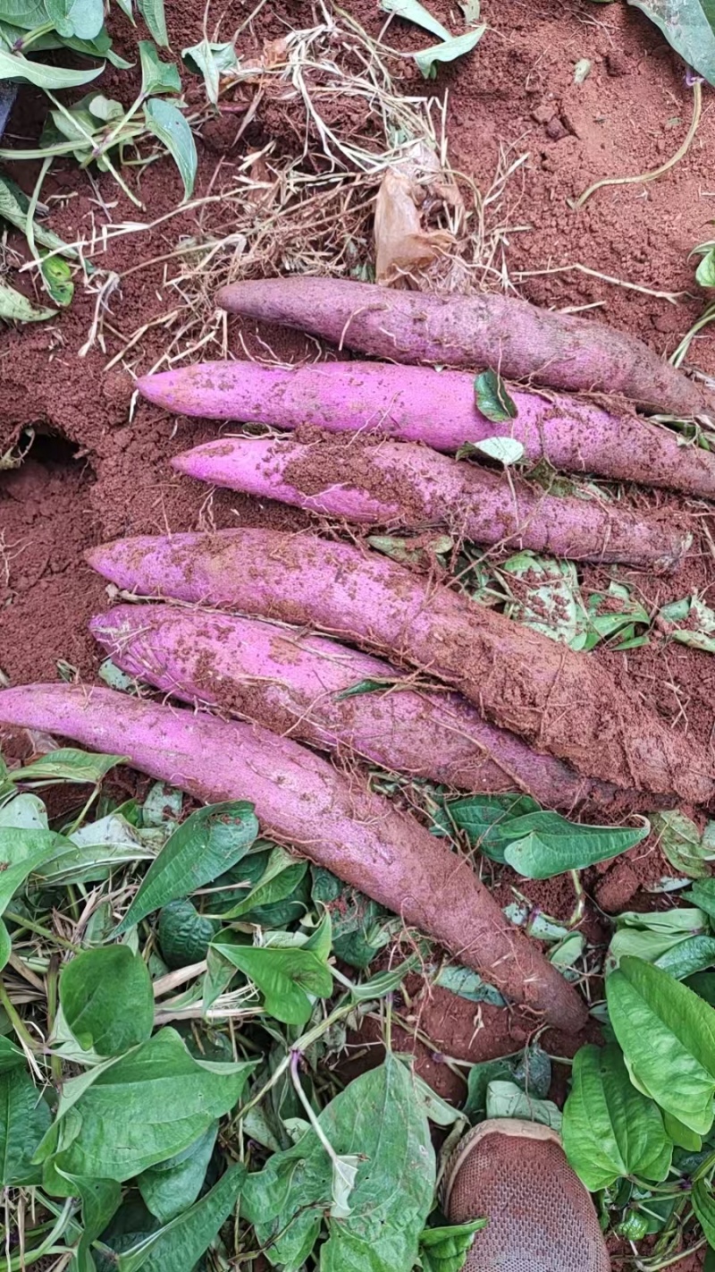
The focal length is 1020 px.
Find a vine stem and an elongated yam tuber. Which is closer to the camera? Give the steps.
Vine stem: at (653, 171), depth ≈ 68.1 cm
Elongated yam tuber: at (319, 701), depth ≈ 58.4 cm
Comparison: 58.4 < 68.1
Closer: elongated yam tuber
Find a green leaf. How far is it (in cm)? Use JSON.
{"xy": [142, 1108], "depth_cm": 50.1}
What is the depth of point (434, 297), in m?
0.623
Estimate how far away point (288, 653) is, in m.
0.587
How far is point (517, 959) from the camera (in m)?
0.606
